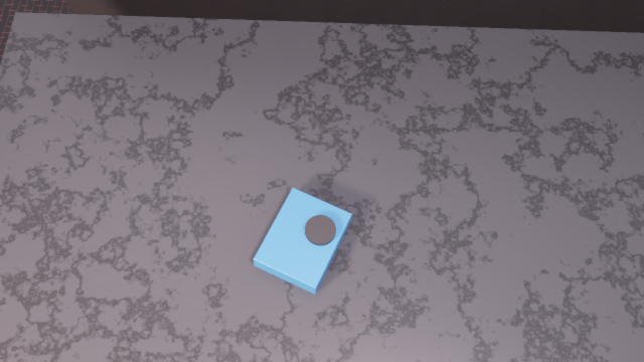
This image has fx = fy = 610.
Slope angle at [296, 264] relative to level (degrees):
0°
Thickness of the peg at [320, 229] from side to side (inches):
1.4in
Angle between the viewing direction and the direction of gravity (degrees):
27°
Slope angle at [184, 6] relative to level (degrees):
90°
